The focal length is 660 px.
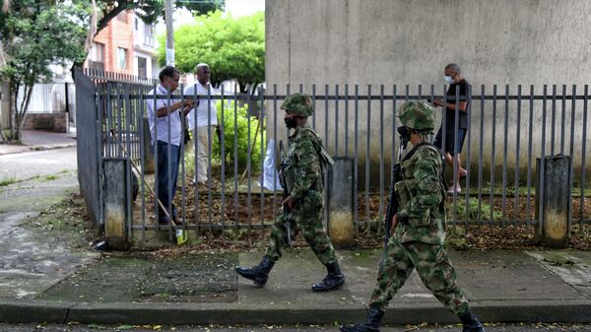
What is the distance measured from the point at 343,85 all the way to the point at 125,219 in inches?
177

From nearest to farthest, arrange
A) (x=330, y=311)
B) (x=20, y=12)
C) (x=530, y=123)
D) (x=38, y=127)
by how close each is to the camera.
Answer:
(x=330, y=311) < (x=530, y=123) < (x=20, y=12) < (x=38, y=127)

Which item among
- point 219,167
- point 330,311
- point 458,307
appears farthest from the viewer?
point 219,167

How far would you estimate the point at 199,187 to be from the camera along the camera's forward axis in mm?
9555

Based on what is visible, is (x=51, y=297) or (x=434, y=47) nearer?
(x=51, y=297)

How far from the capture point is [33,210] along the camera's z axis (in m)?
8.98

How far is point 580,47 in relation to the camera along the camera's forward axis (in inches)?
395

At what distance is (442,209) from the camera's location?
4410 mm

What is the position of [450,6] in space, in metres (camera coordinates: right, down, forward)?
(2.32, -2.39, 9.94)

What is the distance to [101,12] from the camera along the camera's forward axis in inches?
1007

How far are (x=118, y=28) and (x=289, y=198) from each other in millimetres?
37813

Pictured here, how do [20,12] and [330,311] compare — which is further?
[20,12]

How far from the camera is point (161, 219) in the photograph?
7.34m

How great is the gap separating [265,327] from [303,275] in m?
1.13

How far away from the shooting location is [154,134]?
6.96 metres

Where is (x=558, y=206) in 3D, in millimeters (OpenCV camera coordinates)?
(2767, 426, 6996)

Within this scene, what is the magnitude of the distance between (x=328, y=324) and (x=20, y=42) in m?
19.7

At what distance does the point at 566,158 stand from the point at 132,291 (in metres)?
4.56

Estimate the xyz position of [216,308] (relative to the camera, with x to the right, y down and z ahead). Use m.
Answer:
(-0.60, 1.09, 5.05)

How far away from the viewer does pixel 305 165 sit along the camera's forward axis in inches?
206

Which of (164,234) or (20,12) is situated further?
(20,12)

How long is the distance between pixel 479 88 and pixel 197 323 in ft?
21.4

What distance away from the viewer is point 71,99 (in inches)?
1174
